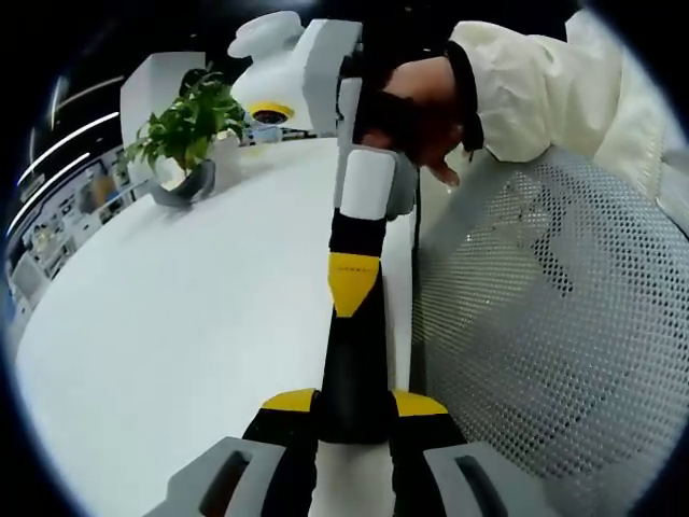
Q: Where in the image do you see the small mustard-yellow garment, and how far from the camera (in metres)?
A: Can't see any small mustard-yellow garment
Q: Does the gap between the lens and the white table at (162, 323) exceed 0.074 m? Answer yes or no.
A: Yes
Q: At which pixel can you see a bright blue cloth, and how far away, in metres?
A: Bright blue cloth not found
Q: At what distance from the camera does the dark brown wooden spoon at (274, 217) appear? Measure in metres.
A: Dark brown wooden spoon not found
